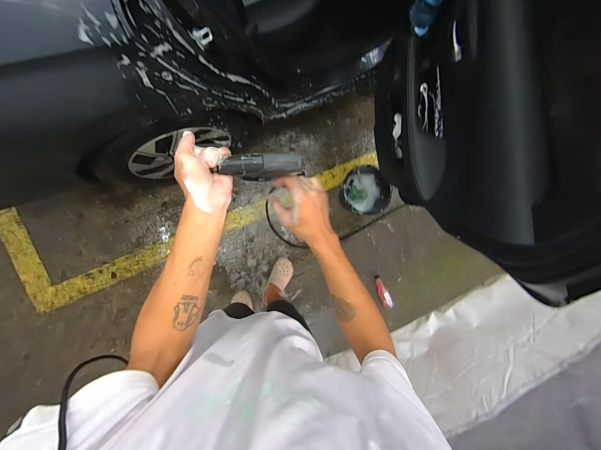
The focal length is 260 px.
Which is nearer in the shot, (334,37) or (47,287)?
(334,37)

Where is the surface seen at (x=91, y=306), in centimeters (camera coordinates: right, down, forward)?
(-106.9, 41.9, 131.2)

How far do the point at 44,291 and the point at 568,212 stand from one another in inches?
76.28

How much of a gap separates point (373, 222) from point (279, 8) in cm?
112.0

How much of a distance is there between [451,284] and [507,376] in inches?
34.11

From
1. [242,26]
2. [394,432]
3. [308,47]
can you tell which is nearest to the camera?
[394,432]

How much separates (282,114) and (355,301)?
100.9cm

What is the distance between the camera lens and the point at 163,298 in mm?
361

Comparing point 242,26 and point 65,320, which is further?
point 65,320

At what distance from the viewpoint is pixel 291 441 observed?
23.0 cm

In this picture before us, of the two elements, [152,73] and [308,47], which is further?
[308,47]

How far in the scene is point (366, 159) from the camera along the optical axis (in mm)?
1583

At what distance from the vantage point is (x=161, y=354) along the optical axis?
342 mm

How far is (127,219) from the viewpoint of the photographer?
53.69 inches

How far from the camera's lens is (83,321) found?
1303 mm

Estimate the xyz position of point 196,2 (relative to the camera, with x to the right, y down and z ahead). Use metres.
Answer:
(-0.284, -0.610, 0.705)

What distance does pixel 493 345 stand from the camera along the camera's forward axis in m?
0.859

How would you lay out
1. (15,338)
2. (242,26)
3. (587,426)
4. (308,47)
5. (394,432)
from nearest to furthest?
(394,432) < (587,426) < (242,26) < (308,47) < (15,338)

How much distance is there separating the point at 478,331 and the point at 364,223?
2.447 ft

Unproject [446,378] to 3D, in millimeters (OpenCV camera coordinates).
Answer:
(484, 510, 854)

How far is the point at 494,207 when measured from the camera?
57.2cm

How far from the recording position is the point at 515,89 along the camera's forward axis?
523 millimetres

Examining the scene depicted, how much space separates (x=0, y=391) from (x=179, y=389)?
1786 mm
